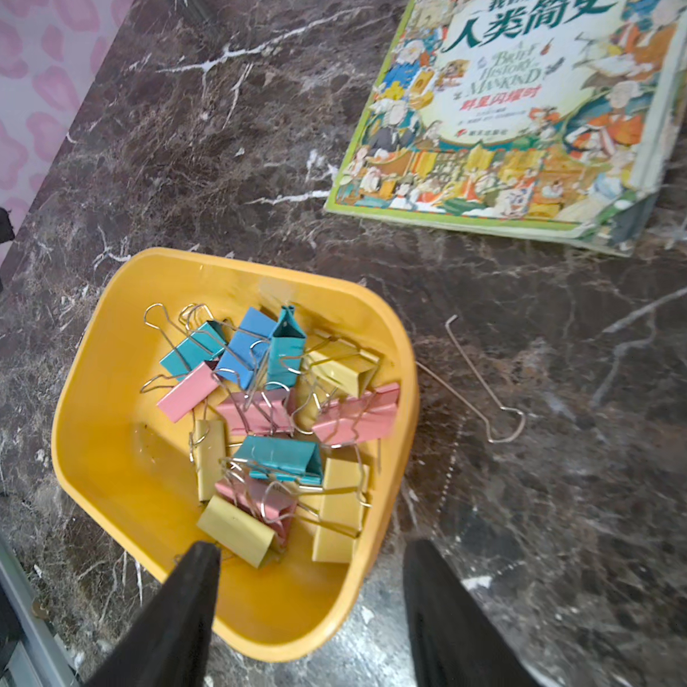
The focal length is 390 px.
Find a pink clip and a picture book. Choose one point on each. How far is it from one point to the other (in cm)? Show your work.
Pink clip: pixel (200, 382), depth ≈ 27.8 cm
Picture book: pixel (516, 134), depth ≈ 22.8 cm
Offset in the image plane ≈ 24.6 cm
Depth offset = 27.8 − 22.8 = 5.0 cm
Total distance = √(offset in the image plane² + depth offset²) = √(24.6² + 5.0²) = 25.1 cm
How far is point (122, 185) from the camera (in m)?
0.447
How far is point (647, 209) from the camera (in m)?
0.185
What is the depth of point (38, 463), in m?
0.386
